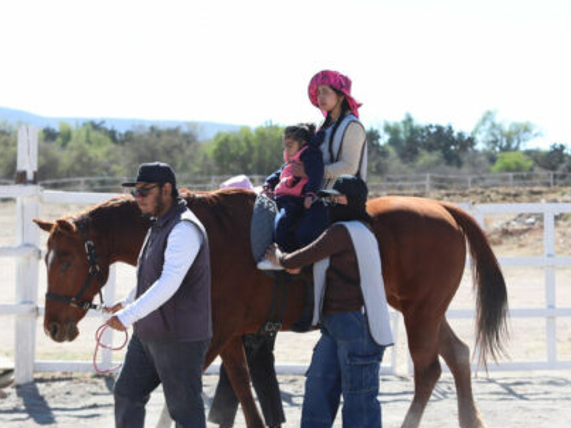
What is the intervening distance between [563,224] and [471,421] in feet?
85.7

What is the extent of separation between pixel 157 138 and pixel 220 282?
64857 millimetres

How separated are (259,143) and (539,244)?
33672 mm

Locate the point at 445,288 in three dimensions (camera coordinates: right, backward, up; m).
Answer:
(0.99, -6.77, -0.46)

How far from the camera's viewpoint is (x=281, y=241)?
6.18 m

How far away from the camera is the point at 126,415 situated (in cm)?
573

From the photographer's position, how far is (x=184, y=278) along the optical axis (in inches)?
221

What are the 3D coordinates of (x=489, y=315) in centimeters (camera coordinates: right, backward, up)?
(137, -732, -68)

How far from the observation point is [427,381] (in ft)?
22.4

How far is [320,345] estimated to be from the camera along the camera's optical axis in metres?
6.13

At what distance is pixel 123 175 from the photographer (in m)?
57.0

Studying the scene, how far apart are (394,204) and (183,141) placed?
209 ft

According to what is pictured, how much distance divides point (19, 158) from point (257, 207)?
13.9 feet

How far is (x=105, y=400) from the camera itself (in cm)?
895

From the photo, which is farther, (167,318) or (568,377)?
(568,377)

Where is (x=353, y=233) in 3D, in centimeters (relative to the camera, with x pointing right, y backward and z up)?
(37, -598, -10)

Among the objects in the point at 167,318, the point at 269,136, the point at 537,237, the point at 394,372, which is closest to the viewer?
the point at 167,318

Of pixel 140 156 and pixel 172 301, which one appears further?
pixel 140 156

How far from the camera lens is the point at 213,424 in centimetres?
780

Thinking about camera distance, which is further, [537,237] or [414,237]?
[537,237]

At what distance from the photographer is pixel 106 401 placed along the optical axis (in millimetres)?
8895

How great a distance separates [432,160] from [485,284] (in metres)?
60.5

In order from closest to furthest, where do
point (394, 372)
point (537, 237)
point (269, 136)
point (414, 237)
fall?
point (414, 237) < point (394, 372) < point (537, 237) < point (269, 136)
